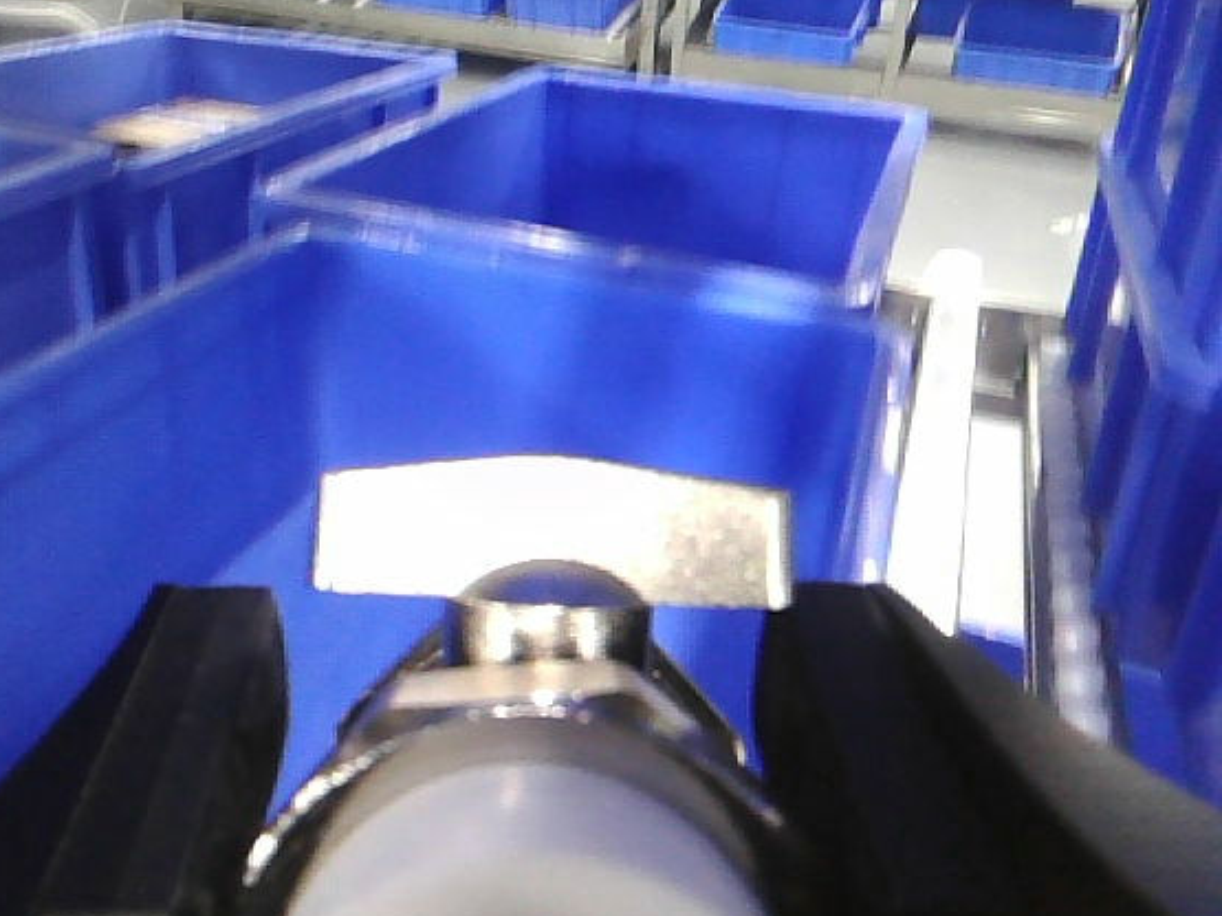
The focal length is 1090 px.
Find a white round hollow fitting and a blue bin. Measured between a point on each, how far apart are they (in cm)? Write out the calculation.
White round hollow fitting: at (496, 846), depth ≈ 8.7 cm
Blue bin: at (778, 190), depth ≈ 95.7 cm
Gap in the image plane ≈ 30.2 cm
Depth gap = 95.7 - 8.7 = 87.0 cm
Total distance = √(gap in the image plane² + depth gap²) = √(30.2² + 87.0²) = 92.1 cm
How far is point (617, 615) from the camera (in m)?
0.10
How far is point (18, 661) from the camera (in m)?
0.43
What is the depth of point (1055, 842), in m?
0.07
